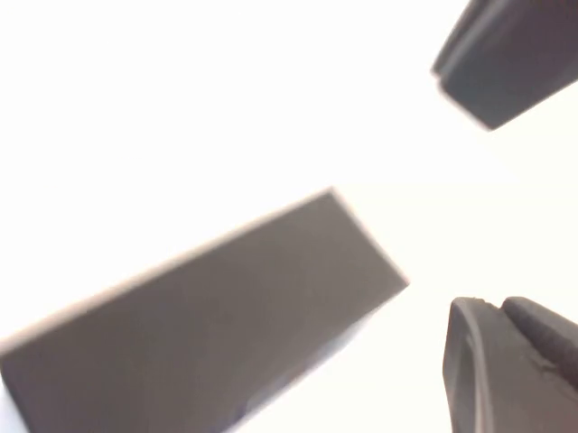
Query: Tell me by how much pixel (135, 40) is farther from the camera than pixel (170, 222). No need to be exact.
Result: 0.06 m.
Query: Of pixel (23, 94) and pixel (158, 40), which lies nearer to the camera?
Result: Pixel (23, 94).
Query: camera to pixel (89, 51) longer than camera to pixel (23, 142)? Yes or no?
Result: Yes.
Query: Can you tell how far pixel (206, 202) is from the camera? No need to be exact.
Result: 0.28 m.
